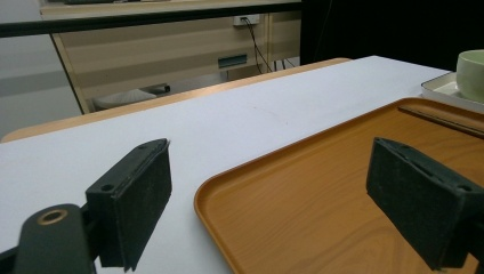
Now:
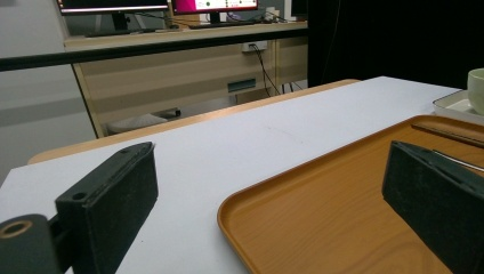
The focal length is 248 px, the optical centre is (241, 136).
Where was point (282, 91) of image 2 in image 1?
[274, 69]
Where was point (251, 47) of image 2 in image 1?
[243, 21]
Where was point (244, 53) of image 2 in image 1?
[236, 26]
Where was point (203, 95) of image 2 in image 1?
[193, 70]
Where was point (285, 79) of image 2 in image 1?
[278, 55]
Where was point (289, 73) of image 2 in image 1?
[281, 49]
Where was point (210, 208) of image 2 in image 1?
[188, 191]
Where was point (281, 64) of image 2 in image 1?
[273, 40]
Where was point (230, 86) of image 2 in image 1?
[220, 61]
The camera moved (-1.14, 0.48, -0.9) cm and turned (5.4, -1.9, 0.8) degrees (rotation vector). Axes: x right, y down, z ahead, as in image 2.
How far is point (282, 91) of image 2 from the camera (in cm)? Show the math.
Match in image 1: (274, 69)
Lens distortion: small
With the camera's turn undone = (274, 69) rotated by (-5.4, 1.9, -0.8) degrees = (281, 93)
Parallax in y = 93 - 91 = 2 px, too small to triangulate
Depth: about 178.5 cm
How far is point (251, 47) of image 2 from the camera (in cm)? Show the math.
Match in image 1: (243, 21)
Lens distortion: small
With the camera's turn undone = (243, 21) rotated by (-5.4, 1.9, -0.8) degrees = (250, 48)
Parallax in x = 250 - 251 = -1 px, too small to triangulate
Depth: about 153.6 cm
